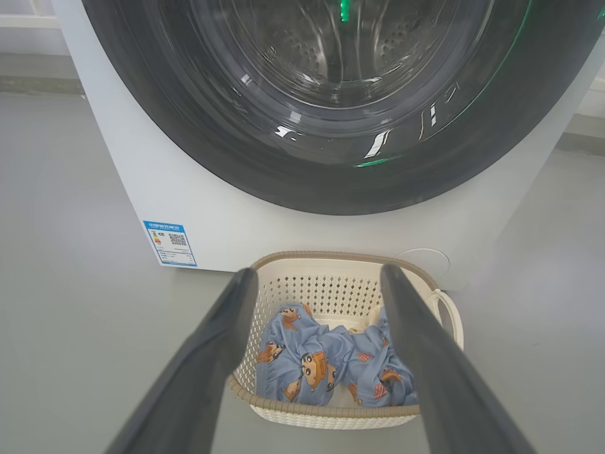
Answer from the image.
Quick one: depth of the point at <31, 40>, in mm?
approx. 1149 mm

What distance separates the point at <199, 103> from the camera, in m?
approx. 0.35 m

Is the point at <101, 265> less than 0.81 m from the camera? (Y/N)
Y

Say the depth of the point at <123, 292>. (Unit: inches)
approx. 23 in

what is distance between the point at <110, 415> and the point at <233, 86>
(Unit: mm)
approx. 458 mm

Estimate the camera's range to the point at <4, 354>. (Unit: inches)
approx. 19 in

